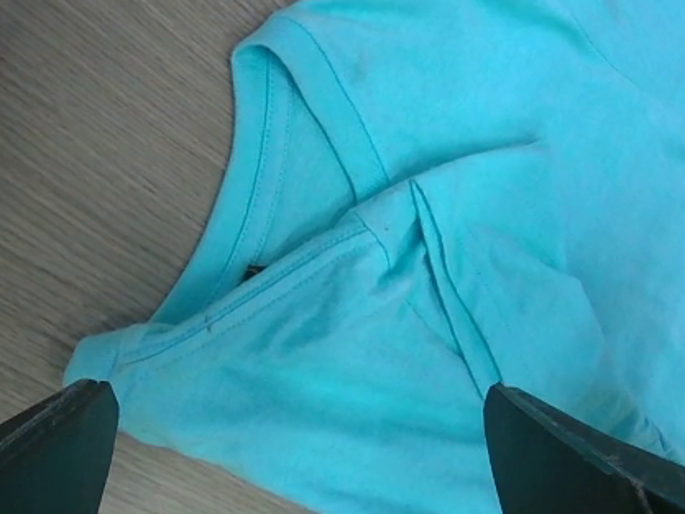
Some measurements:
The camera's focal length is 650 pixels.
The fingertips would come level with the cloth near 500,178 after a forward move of 14.7cm.
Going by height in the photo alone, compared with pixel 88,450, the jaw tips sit higher.
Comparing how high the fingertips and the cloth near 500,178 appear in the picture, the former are lower.
